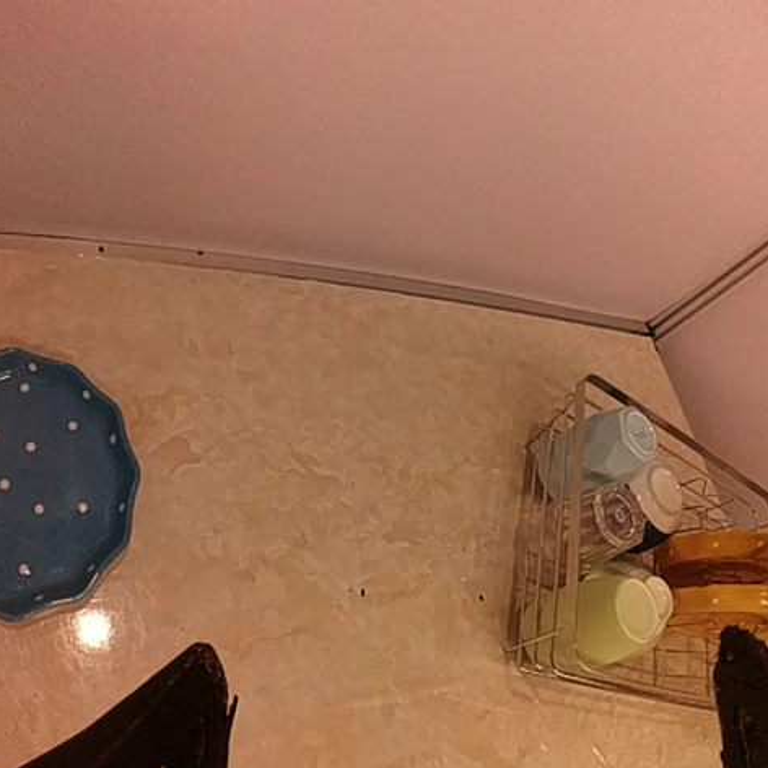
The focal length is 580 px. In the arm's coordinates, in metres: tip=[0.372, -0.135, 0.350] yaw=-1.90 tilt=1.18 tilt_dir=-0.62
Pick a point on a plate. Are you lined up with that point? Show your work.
Plate: pixel (39, 467)
Spot straight below the gripper: (188, 713)
Offset right in the picture ≈ -0.141 m
Offset up in the picture ≈ 0.142 m
Picture right, in the arm's axes = (cos(yaw), sin(yaw)) = (cos(-1.90), sin(-1.90)) = (-0.323, -0.946)
Picture up, in the arm's axes = (-sin(yaw), cos(yaw)) = (0.946, -0.323)
Move = offset right × picture right + offset up × picture up = -0.141 × (-0.323, -0.946) + 0.142 × (0.946, -0.323) = (0.180, 0.088) m
Target = tip + move = (0.372, -0.135) + (0.180, 0.088) = (0.552, -0.047) m
Length of the move = √(0.180² + 0.088²) = 0.200 m
Lined up (within 0.02 m)? 0.200 ≥ 0.02, so no
